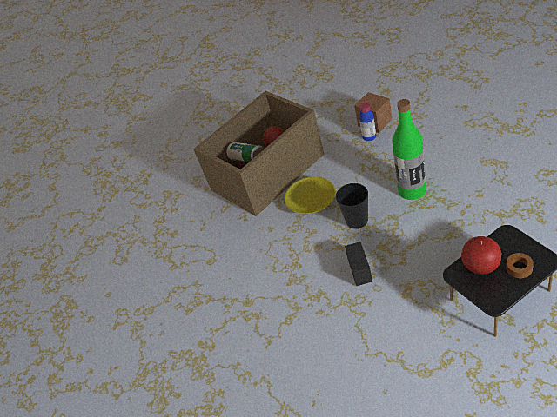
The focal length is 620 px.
quick q: the can seen at (243, 151) under 0.97 meters from the cam? Return a boolean. false
Give the 3D distance separating the bottle seen at (408, 155) and the can seen at (243, 151). (Unit: m) Leave out the unit. 0.47
Can you tell how far the plate seen at (310, 195) is from the camera in m? Leave out the unit. 1.76
Next: the bottle seen at (408, 155) or pixel (305, 64), which is closer to the camera? bottle seen at (408, 155)
dist the plate seen at (310, 195) to pixel (375, 128) in m? Leave out the unit. 0.31
Could you work out the distance between pixel (466, 291) and pixel (453, 269) in m? Leave out the unit. 0.06
